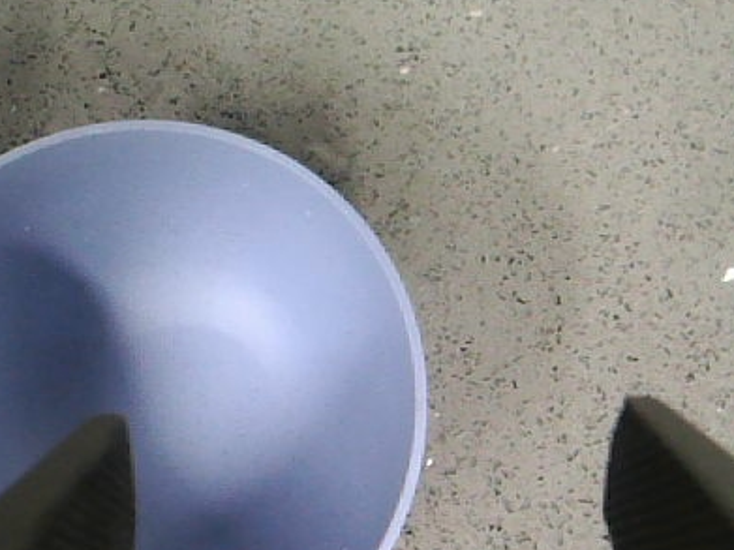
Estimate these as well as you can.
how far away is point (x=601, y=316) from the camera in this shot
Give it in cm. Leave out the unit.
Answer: 30.9
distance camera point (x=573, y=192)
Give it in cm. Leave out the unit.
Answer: 32.1
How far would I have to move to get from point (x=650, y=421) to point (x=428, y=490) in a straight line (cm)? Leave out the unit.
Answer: 19.7
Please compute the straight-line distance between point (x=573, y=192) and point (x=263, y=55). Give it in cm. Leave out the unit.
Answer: 12.2
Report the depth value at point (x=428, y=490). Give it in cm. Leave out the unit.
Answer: 29.5
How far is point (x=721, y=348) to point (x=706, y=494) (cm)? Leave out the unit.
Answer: 23.4
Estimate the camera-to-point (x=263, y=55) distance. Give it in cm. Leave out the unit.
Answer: 33.3
